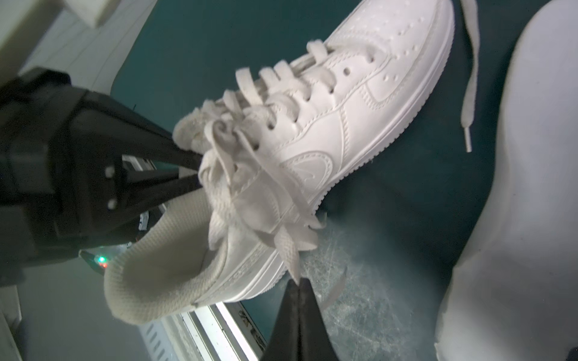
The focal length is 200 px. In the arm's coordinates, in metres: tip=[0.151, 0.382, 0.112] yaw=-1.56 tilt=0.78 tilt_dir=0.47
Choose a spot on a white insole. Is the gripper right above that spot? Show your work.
White insole: pixel (516, 187)
Where the gripper would land: (304, 294)
Offset right in the image: about 0.125 m
Offset up in the image: about 0.055 m
Image right, in the arm's axes = (cos(yaw), sin(yaw)) = (cos(-1.56), sin(-1.56)) = (0.011, -1.000)
Image up, in the arm's axes = (-sin(yaw), cos(yaw)) = (1.000, 0.011)
Move = offset right * image right + offset up * image up = 0.125 * (0.011, -1.000) + 0.055 * (1.000, 0.011) = (0.056, -0.124) m
Goal = tip + move = (0.151, 0.382) + (0.056, -0.124) = (0.207, 0.258) m
Distance to move = sqrt(0.056^2 + (-0.124)^2) = 0.136 m
Lined up (within 0.02 m)? 0.136 >= 0.02, so no
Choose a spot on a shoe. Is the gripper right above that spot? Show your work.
Shoe: pixel (343, 109)
Where the gripper would land: (304, 294)
Offset right in the image: about 0.021 m
Offset up in the image: about 0.090 m
Image right, in the arm's axes = (cos(yaw), sin(yaw)) = (cos(-1.56), sin(-1.56)) = (0.011, -1.000)
Image up, in the arm's axes = (-sin(yaw), cos(yaw)) = (1.000, 0.011)
Move = offset right * image right + offset up * image up = 0.021 * (0.011, -1.000) + 0.090 * (1.000, 0.011) = (0.090, -0.020) m
Goal = tip + move = (0.151, 0.382) + (0.090, -0.020) = (0.241, 0.362) m
Distance to move = sqrt(0.090^2 + (-0.020)^2) = 0.092 m
Lined up (within 0.02 m)? 0.092 >= 0.02, so no
